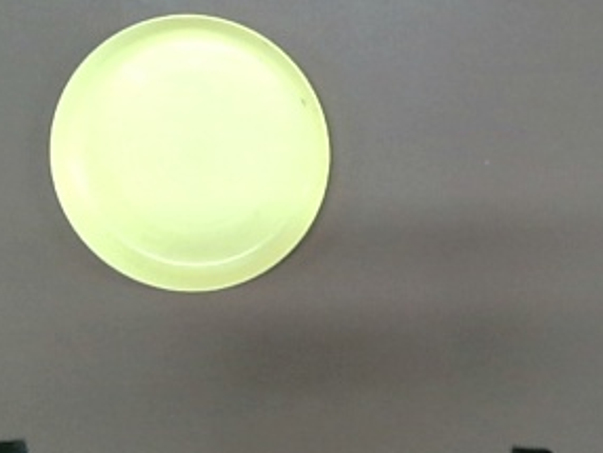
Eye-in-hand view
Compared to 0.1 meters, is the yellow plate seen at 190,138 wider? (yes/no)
yes
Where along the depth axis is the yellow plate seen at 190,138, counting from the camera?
55.5 centimeters
